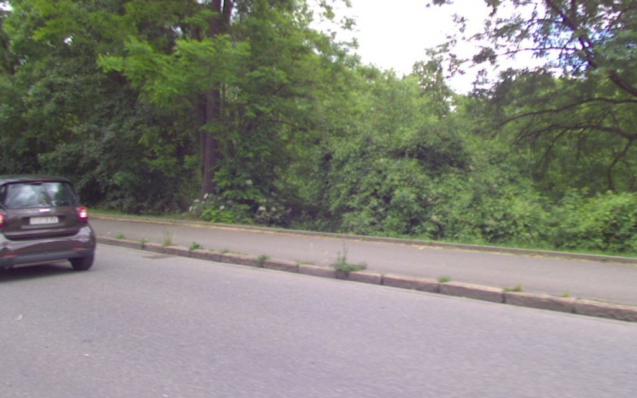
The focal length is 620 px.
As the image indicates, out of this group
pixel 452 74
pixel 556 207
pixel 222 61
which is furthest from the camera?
pixel 452 74

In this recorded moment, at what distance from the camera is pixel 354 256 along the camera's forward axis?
1008cm

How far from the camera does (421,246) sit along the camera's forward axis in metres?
10.9

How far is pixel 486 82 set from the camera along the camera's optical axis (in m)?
22.3

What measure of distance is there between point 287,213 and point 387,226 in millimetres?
4590

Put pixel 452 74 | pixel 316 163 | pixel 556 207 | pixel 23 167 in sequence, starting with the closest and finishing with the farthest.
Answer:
pixel 556 207 → pixel 316 163 → pixel 452 74 → pixel 23 167

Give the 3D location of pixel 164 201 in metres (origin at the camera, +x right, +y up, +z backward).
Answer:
(-5.01, -0.07, -20.73)

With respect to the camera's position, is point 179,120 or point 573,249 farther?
point 179,120

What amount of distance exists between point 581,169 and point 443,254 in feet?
47.7

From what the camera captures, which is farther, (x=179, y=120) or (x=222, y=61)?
(x=179, y=120)

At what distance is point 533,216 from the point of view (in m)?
11.3

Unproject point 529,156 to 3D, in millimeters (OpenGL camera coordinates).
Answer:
(4691, 908, -13465)

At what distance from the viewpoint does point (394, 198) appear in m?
13.2

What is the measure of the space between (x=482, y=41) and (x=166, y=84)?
40.5 ft

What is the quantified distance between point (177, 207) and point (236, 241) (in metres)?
8.89

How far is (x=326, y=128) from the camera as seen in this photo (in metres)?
16.4

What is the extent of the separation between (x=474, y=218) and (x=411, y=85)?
130 ft

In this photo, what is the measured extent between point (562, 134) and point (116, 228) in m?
18.9

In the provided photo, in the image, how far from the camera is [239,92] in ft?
61.2

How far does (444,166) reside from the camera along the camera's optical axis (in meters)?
13.3

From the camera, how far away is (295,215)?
669 inches

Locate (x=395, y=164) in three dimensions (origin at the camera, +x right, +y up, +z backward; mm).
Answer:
(1672, 738, -13376)

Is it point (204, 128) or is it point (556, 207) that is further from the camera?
point (204, 128)
